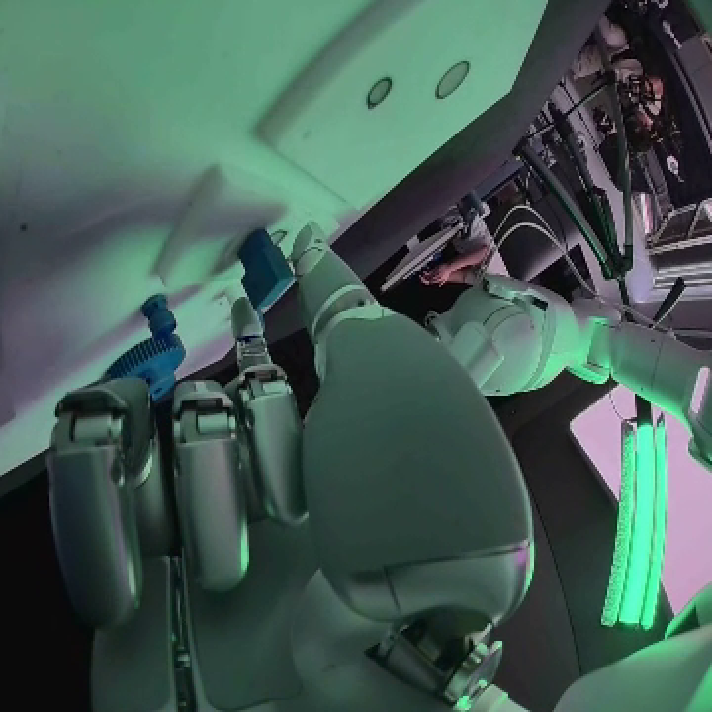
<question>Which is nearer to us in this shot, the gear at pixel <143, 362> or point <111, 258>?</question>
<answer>Point <111, 258>.</answer>
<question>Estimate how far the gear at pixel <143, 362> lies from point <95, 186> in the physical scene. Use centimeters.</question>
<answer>Around 10.8 centimeters.</answer>
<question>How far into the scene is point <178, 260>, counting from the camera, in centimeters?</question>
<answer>Around 8.7 centimeters.</answer>
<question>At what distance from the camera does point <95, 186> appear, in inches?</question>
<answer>Around 1.6 inches.</answer>
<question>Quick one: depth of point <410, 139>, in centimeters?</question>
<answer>Around 13.6 centimeters.</answer>
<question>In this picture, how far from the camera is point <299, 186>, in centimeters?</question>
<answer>Around 11.5 centimeters.</answer>
